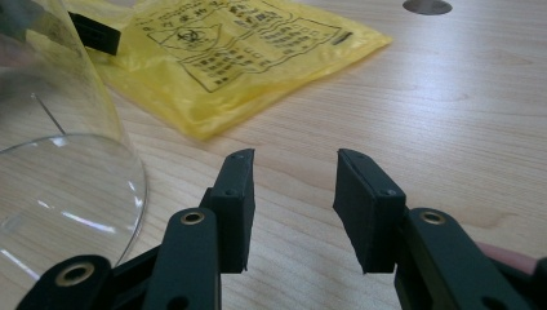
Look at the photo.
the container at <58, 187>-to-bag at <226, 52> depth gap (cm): 8.8
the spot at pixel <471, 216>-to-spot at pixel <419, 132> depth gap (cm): 4.1
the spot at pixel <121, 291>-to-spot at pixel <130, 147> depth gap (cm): 12.4
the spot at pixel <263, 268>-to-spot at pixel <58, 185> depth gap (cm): 4.0
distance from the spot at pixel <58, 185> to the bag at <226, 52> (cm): 16.5
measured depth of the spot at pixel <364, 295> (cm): 11.7
